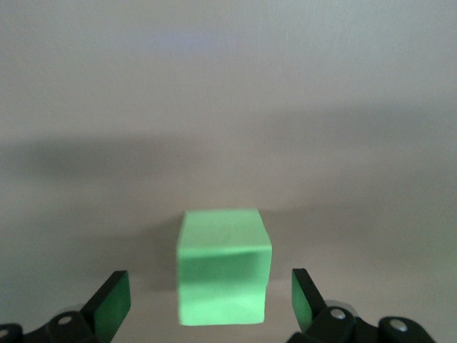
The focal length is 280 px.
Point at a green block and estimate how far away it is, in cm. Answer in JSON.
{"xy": [224, 244], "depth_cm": 17.1}
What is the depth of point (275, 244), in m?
0.237
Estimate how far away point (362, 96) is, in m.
0.205
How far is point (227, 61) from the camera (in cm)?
19.0
